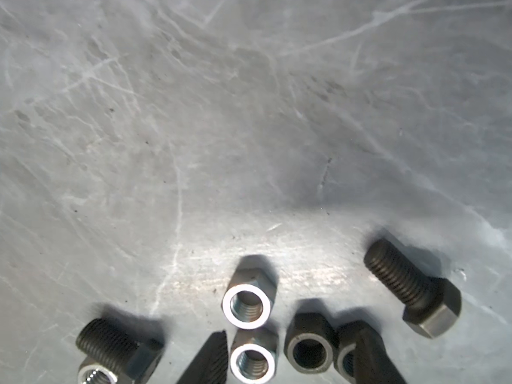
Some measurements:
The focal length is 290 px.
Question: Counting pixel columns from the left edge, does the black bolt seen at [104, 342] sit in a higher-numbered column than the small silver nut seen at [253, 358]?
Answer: no

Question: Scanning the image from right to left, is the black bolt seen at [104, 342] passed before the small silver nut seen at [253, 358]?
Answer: no

